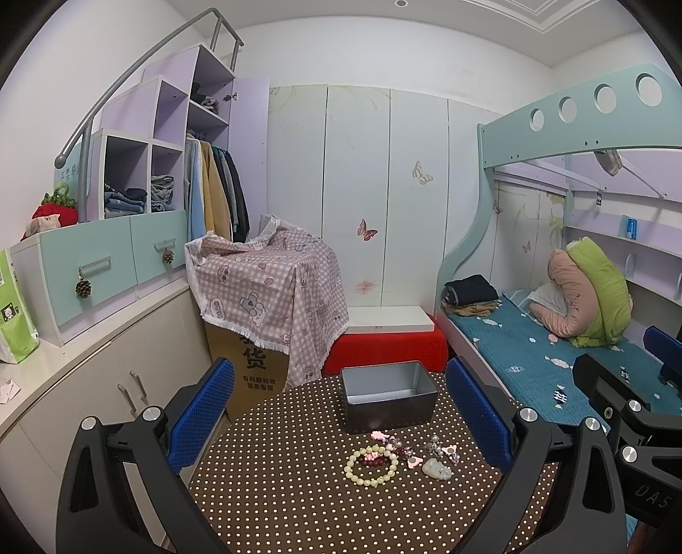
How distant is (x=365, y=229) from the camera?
1.625 meters

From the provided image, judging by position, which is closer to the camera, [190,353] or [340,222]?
[190,353]

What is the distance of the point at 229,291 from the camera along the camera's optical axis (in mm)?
934

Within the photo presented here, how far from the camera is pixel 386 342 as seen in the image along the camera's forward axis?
1.435 meters

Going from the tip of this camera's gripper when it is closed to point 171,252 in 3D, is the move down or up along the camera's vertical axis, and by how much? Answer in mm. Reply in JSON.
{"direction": "up", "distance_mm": 168}

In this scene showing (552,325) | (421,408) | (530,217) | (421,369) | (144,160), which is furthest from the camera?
(530,217)

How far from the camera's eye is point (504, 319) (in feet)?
4.554

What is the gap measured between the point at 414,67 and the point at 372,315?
1731 millimetres

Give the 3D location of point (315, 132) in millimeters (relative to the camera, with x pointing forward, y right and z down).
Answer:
(1442, -168, -954)

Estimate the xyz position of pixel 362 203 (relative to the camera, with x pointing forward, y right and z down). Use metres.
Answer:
(1.578, 0.127, -0.510)

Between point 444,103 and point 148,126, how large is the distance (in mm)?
1710

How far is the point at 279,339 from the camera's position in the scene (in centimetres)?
91.5

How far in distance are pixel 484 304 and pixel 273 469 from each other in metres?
1.528

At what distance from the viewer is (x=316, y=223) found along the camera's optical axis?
160.8 cm

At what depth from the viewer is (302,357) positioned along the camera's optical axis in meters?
0.907

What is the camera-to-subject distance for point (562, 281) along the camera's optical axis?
1164mm

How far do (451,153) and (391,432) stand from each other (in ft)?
5.518

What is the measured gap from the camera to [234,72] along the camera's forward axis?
125.3cm

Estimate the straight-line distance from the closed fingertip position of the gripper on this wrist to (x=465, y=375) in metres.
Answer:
0.062

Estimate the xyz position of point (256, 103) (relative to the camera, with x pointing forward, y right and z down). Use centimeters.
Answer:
(130.0, -53.9, -114.0)

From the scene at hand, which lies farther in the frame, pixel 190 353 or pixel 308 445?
pixel 190 353

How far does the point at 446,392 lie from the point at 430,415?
0.093m

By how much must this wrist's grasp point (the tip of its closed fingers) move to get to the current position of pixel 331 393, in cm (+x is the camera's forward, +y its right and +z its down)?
(33.6, -2.0, 16.6)

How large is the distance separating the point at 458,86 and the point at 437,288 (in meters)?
1.481

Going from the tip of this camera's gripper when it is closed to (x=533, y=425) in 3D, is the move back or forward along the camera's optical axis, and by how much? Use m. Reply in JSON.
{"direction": "back", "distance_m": 0.074}

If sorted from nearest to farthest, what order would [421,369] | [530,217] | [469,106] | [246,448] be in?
[246,448] → [421,369] → [469,106] → [530,217]
